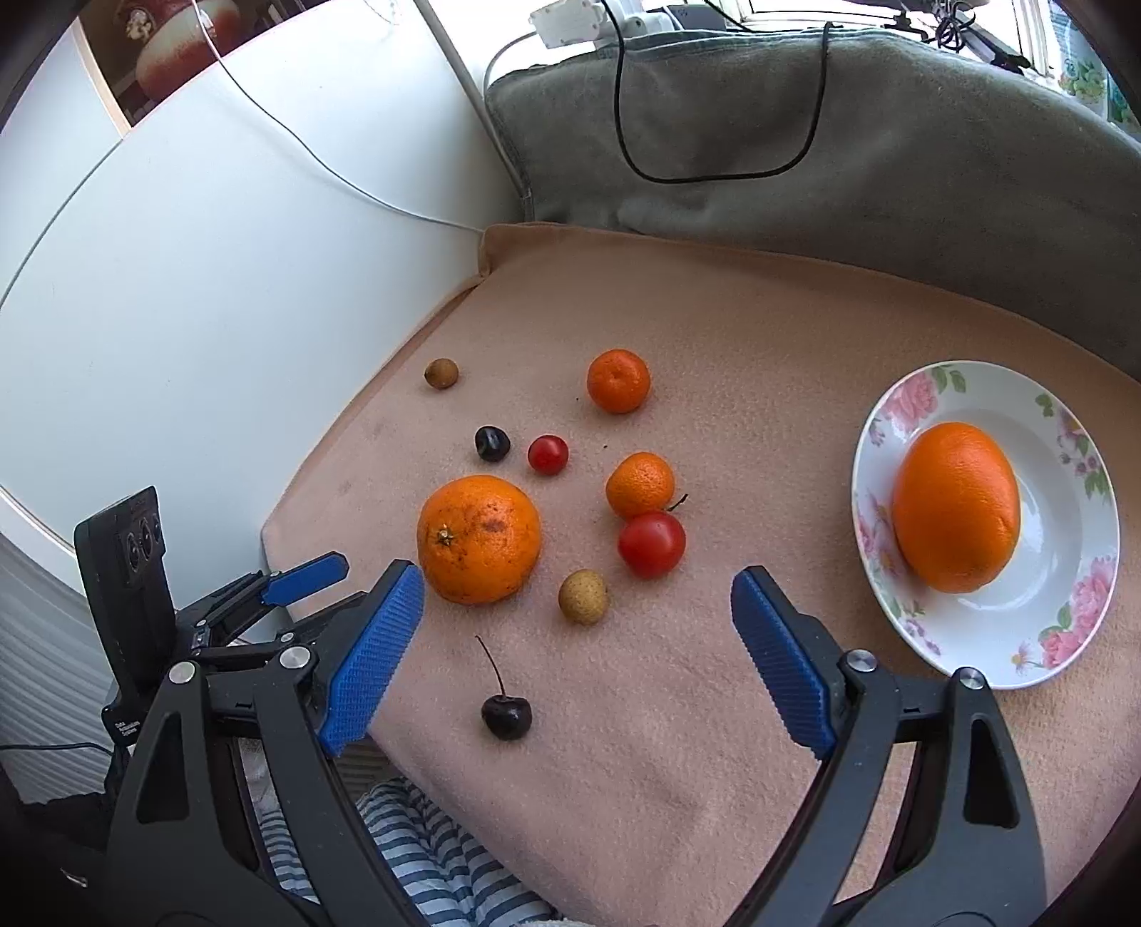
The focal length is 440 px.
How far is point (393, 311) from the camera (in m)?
0.42
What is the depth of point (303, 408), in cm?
37.9
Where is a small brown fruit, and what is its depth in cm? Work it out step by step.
Position in the image: (584, 596)
Endpoints: (559, 604), (607, 592)
Apparent size = √((607 − 559)² + (604 − 592)²) = 49 px
Actual size ≈ 2.4 cm
Distance from the camera = focal length × actual size ÷ apparent size = 440 × 2.4 ÷ 49 = 21.6 cm
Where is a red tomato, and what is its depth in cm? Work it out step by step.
Position in the image: (652, 544)
Endpoints: (623, 560), (683, 530)
Apparent size = √((683 − 623)² + (560 − 530)²) = 67 px
Actual size ≈ 3.2 cm
Distance from the camera = focal length × actual size ÷ apparent size = 440 × 3.2 ÷ 67 = 21.0 cm
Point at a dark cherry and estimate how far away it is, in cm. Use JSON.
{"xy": [493, 443], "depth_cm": 29.5}
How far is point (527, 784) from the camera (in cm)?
16.9
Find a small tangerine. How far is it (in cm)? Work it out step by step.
Position in the image: (639, 483)
Endpoints: (606, 494), (674, 475)
Apparent size = √((674 − 606)² + (494 − 475)²) = 71 px
Actual size ≈ 3.7 cm
Distance from the camera = focal length × actual size ÷ apparent size = 440 × 3.7 ÷ 71 = 22.9 cm
